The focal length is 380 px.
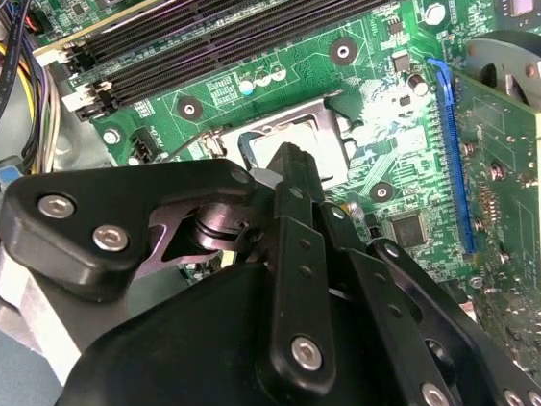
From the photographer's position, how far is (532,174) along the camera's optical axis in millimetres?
117

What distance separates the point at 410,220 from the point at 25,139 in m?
0.216

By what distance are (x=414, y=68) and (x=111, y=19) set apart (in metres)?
0.129

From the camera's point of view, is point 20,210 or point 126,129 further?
point 126,129

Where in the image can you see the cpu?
[288, 139]

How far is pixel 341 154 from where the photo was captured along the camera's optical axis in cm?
18.6

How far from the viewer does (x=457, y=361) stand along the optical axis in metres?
0.095

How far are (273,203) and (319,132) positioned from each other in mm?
75

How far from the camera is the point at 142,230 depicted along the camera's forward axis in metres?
0.078

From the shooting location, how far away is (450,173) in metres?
0.194

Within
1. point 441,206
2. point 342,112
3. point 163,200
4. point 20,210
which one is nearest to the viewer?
point 20,210

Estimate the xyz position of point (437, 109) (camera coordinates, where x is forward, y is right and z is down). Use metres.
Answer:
(0.177, 0.078, -0.044)

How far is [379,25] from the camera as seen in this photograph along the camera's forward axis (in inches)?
6.27

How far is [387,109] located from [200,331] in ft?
0.480

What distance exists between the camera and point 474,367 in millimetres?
90

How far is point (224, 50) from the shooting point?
0.162 metres

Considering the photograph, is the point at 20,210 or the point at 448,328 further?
the point at 448,328

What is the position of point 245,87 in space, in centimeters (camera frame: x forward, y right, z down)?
(17.5, -1.2, -5.4)
